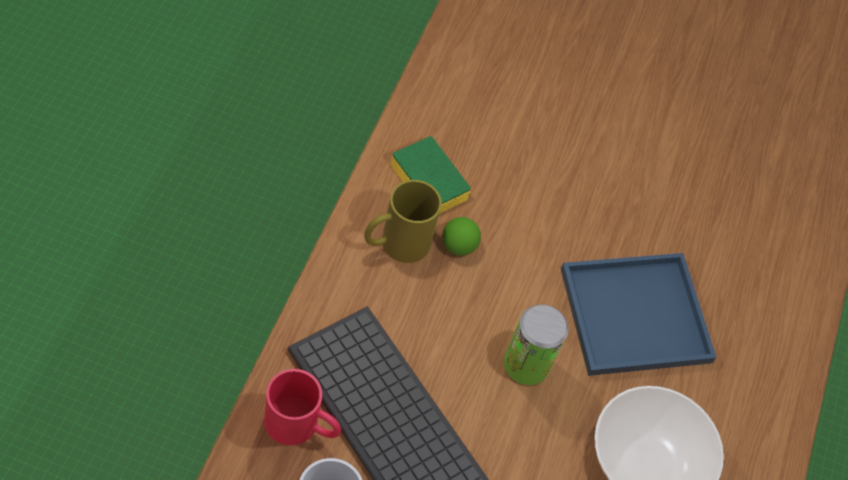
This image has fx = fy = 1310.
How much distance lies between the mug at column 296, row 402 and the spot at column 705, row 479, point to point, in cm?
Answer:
I get 56 cm.
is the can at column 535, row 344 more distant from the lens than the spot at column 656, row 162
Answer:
No.
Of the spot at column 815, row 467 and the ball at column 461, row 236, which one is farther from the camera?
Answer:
Probably the spot at column 815, row 467.
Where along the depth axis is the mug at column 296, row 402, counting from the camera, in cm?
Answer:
The depth is 176 cm.
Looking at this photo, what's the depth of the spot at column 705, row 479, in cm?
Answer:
The camera is 175 cm from the spot at column 705, row 479.
